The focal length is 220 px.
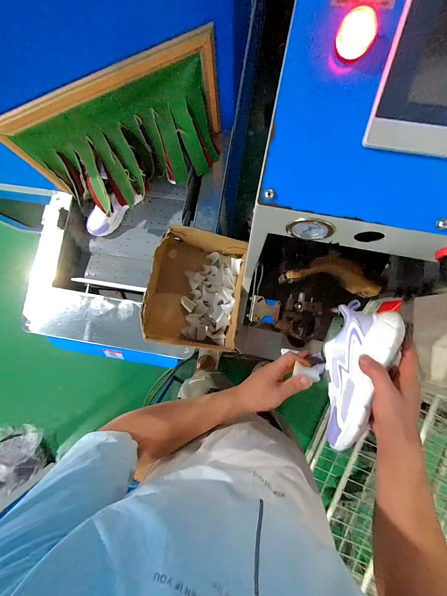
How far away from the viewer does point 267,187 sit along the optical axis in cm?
23.5

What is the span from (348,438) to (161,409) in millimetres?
305

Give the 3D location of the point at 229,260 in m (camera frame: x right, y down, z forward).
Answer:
(0.018, -0.116, 0.686)

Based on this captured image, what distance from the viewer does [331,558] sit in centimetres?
24.4

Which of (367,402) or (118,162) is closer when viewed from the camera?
(367,402)

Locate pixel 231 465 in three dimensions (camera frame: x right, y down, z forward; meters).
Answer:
(0.012, 0.240, 0.319)

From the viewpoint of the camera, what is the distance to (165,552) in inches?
7.13

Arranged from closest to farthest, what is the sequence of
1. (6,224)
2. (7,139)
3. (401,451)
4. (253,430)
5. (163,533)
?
(163,533), (401,451), (253,430), (7,139), (6,224)

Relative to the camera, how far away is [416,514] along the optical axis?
292 mm

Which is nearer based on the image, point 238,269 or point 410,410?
point 410,410

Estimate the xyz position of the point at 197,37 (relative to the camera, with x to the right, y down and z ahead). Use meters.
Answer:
(-0.059, -0.602, 0.515)

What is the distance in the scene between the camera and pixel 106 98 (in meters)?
0.55

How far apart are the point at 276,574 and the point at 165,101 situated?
3.003 ft

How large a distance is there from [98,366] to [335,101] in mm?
1815

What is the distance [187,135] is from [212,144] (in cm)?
8.1

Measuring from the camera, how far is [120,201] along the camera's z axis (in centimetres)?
72.3

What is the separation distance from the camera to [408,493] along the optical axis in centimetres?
30.1

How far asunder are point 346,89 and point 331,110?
18 mm

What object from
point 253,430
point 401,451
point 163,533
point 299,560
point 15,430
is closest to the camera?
point 163,533

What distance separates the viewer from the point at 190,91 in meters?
0.60

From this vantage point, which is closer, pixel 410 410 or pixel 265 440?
pixel 410 410

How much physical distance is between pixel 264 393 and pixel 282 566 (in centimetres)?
19.0

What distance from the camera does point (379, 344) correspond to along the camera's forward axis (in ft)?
1.16
